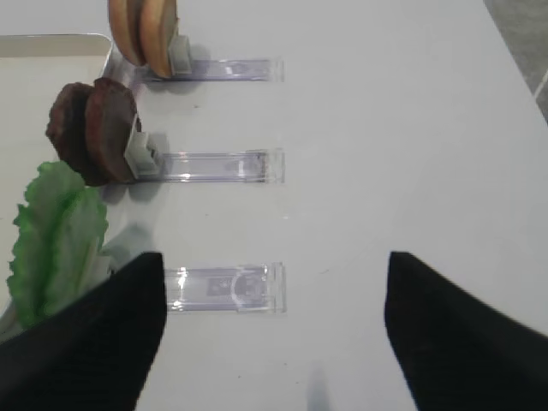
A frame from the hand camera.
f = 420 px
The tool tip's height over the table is 20.2 cm.
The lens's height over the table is 31.6 cm.
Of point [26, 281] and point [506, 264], point [26, 281] is higher.
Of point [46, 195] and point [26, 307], point [26, 307] is lower.
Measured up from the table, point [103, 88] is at 9.5 cm.
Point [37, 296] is 9.3 cm above the table.
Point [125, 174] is 2.9 cm above the table.
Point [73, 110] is 8.4 cm above the table.
